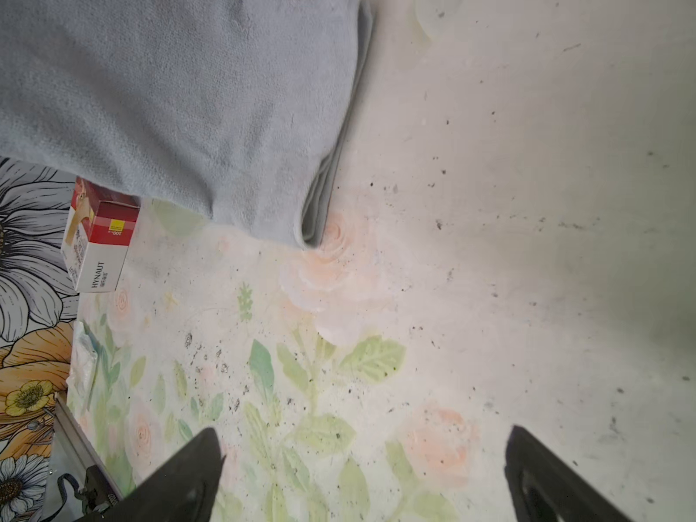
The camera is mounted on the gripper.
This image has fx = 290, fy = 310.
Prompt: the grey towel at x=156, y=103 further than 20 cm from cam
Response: yes

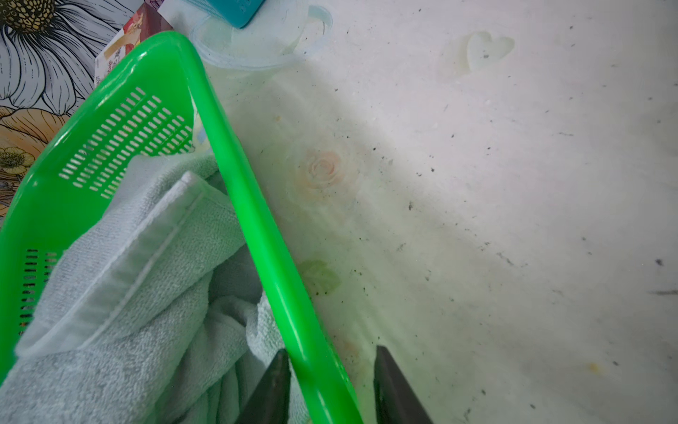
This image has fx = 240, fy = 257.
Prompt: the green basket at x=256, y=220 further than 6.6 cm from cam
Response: yes

